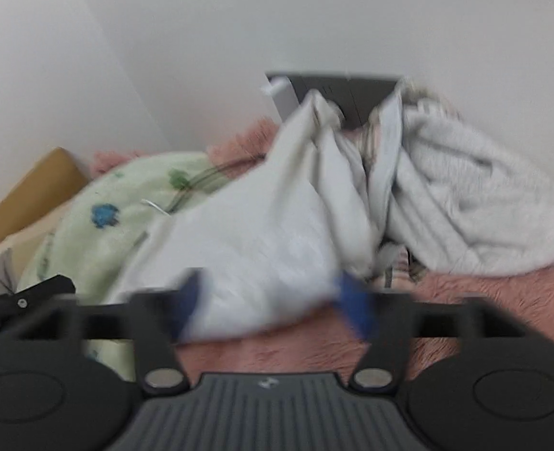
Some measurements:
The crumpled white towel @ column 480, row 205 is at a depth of 23.9cm.
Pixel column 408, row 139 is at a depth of 28.3cm.
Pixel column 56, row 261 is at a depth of 49.0cm.
